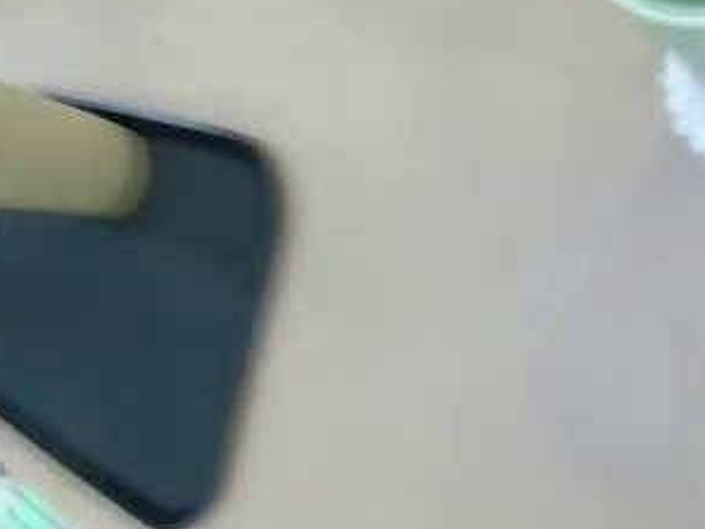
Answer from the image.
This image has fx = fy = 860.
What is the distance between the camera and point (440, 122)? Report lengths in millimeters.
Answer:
463 millimeters
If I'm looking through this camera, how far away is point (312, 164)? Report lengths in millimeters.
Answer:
511 millimeters
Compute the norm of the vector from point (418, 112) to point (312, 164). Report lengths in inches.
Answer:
3.0 inches
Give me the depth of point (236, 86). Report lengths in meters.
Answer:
0.556 meters
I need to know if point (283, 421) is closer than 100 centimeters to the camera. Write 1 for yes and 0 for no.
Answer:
1
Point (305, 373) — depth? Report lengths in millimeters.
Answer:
500 millimeters
